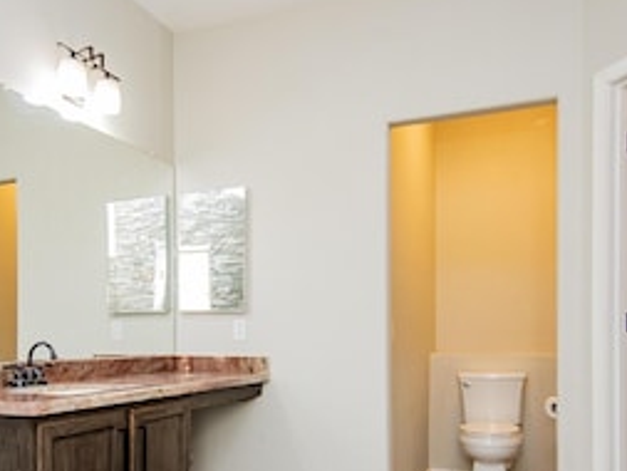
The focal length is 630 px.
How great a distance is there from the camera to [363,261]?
3.19m

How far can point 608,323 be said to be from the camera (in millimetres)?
2733

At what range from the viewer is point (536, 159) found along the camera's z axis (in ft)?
15.1

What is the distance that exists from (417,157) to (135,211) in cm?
182

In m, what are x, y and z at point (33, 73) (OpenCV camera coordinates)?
(-1.18, -0.66, 2.64)

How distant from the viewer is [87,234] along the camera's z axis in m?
3.08

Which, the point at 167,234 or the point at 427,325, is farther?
the point at 427,325

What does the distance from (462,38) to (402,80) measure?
1.02 feet

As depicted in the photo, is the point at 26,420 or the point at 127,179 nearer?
the point at 26,420

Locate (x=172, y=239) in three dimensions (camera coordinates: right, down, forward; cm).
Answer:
(-82, 4, 352)

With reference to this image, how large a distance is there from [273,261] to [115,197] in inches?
35.0

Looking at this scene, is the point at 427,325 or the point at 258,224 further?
the point at 427,325

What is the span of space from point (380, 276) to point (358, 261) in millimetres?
137

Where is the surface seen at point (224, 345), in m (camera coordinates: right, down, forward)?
(-0.51, 0.62, 3.37)

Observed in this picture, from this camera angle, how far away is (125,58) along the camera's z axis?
3302 mm

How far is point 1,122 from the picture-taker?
2.45 meters

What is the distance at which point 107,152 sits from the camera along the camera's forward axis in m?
3.15

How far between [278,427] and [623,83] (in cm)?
214

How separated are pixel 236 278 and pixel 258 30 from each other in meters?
1.33

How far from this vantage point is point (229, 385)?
289cm

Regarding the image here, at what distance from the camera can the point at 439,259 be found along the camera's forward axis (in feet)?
15.6

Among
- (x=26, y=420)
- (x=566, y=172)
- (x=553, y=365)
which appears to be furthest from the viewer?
(x=553, y=365)

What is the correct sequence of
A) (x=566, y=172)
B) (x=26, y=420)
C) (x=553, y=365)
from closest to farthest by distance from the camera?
(x=26, y=420)
(x=566, y=172)
(x=553, y=365)
